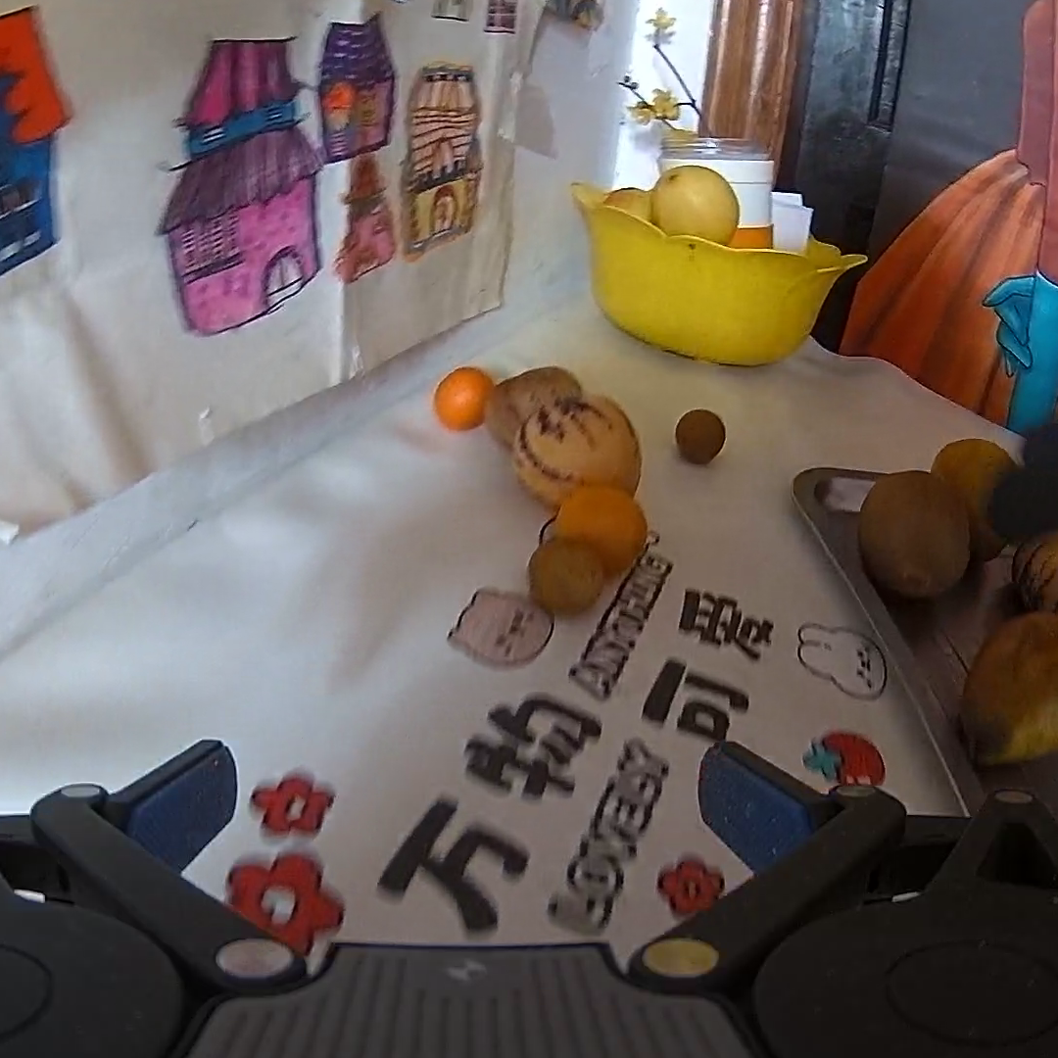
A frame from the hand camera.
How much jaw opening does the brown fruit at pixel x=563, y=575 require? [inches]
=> It's about 1.1 in across.
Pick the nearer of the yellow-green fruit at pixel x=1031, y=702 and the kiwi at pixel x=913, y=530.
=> Should be the yellow-green fruit.
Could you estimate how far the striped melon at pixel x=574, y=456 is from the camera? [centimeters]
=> I'd estimate 28.3 cm.
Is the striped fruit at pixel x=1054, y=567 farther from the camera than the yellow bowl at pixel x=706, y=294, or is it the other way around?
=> The yellow bowl is more distant.
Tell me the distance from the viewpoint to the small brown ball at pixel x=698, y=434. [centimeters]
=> Roughly 35.5 cm from the viewpoint.
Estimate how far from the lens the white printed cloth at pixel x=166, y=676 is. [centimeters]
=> Estimated at 21.3 cm.
